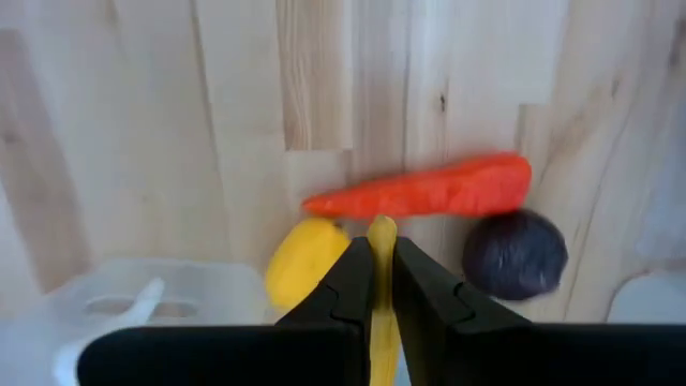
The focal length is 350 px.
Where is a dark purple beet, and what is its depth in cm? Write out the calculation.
Location: (516, 250)
Edge pixels: (463, 267), (565, 245)
Size in pixels = sqrt((565 - 463)^2 + (267 - 245)^2) = 104 px
True size: about 6.4 cm
Depth = focal length * true size / size in pixels = 350 * 6.4 / 104 = 21.5 cm
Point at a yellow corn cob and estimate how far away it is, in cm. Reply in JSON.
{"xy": [382, 234], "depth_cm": 9.9}
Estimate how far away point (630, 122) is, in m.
0.239
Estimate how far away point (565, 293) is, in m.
0.287
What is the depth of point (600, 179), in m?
0.252
